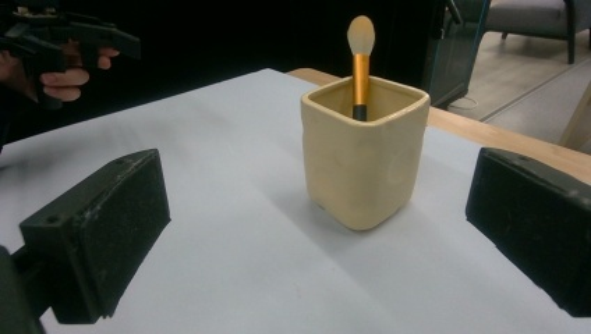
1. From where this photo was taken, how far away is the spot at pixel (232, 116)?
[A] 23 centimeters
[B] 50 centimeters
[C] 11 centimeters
B
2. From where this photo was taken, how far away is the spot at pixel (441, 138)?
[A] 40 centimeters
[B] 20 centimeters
A
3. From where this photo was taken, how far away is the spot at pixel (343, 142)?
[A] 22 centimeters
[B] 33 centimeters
A
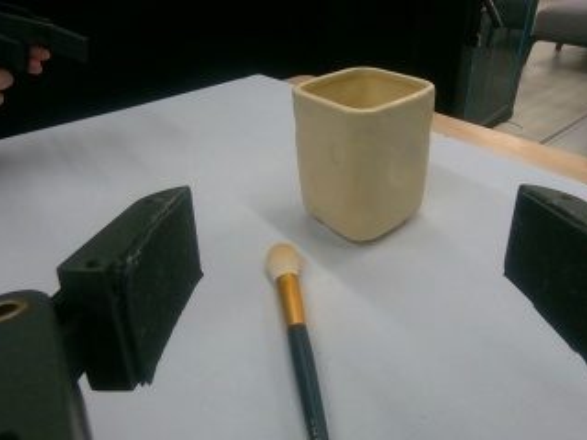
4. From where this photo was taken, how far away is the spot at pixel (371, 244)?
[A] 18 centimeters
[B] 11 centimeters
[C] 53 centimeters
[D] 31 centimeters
D
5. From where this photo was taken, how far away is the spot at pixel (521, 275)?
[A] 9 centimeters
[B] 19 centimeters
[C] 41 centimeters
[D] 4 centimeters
A
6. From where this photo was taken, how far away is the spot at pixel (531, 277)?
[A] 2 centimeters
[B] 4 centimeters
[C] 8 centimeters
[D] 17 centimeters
C
